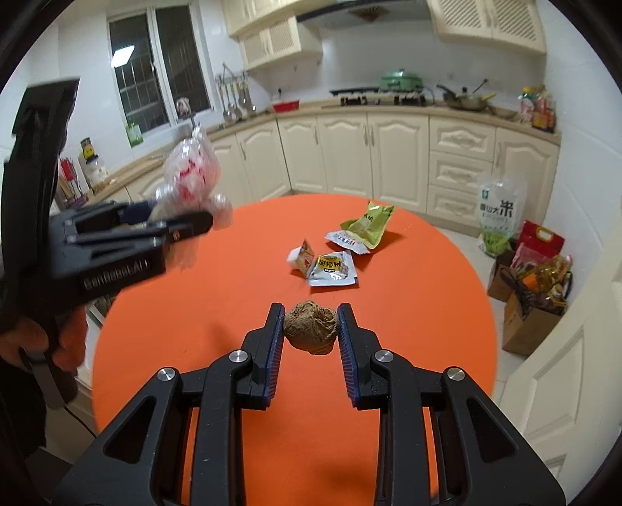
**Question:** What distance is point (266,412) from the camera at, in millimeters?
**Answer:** approx. 164 millimeters

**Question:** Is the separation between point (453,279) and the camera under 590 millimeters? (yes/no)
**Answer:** yes

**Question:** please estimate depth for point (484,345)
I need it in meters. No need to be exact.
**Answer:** approx. 0.17 meters

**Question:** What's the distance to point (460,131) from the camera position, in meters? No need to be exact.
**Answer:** approx. 1.01 meters

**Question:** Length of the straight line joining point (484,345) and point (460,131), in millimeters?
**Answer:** approx. 1308 millimeters

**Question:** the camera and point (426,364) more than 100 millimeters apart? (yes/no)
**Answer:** yes

